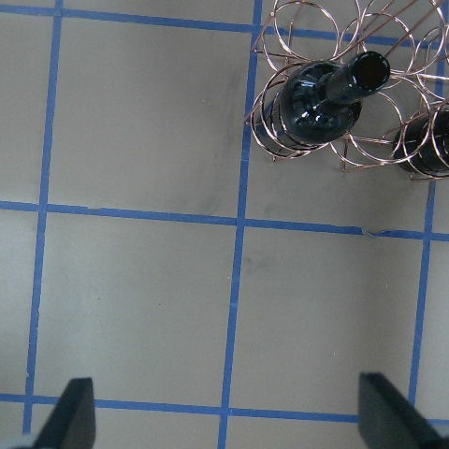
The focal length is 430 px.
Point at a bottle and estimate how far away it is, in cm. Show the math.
Location: (316, 107)
Edges: (292, 76), (353, 124)
Size in pixels = sqrt((353 - 292)^2 + (124 - 76)^2) = 78 px
Physical size: about 6.6 cm
Distance = focal length * physical size / size in pixels = 430 * 6.6 / 78 = 36.4 cm
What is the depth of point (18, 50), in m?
0.523
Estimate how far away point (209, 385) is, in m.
0.540
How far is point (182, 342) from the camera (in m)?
0.537
